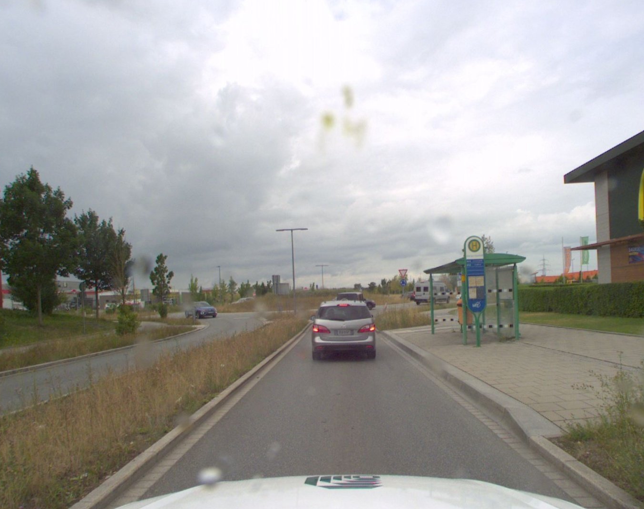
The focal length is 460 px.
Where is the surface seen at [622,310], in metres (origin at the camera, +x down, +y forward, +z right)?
(2.28, 18.07, 12.14)

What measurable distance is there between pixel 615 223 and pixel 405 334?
1942 cm

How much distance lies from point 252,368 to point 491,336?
24.6ft

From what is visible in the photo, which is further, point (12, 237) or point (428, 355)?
point (12, 237)

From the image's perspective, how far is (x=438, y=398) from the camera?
23.1 feet

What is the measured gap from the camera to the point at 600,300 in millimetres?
19568

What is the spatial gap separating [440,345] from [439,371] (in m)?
4.15

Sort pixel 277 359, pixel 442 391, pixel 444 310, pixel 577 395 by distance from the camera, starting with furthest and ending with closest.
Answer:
1. pixel 444 310
2. pixel 277 359
3. pixel 442 391
4. pixel 577 395

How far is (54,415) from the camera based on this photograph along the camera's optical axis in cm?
587

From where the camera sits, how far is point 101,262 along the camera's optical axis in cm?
3355

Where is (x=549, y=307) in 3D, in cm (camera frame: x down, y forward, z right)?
(295, 2498, 1264)

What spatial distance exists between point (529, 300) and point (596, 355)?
65.6ft

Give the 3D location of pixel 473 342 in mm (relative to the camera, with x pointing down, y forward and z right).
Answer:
(2558, 13078, 4442)

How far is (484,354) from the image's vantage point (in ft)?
34.5

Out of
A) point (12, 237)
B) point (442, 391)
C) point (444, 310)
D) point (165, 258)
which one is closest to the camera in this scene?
point (442, 391)

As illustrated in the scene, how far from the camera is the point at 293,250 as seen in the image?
3727 centimetres

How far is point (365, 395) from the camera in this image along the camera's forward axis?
727 centimetres

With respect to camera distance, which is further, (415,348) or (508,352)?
(415,348)

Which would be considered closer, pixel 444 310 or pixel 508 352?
pixel 508 352

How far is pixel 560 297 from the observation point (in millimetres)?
23381

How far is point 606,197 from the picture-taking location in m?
30.0

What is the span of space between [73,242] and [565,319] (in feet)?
87.3

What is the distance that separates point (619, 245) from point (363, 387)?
27.3 metres
